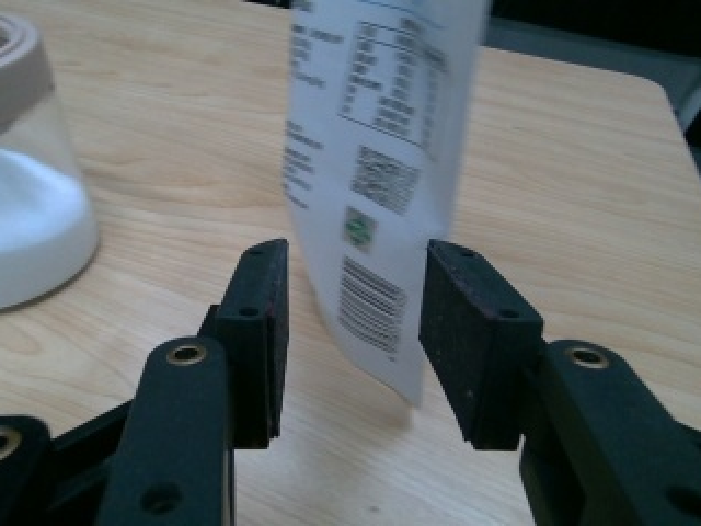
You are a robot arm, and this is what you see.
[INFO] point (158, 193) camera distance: 25.1 cm.
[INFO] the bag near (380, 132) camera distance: 13.6 cm.
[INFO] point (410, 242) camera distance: 13.7 cm.
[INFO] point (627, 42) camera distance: 139.2 cm.
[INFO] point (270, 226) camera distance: 24.0 cm.
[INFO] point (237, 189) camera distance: 26.0 cm.
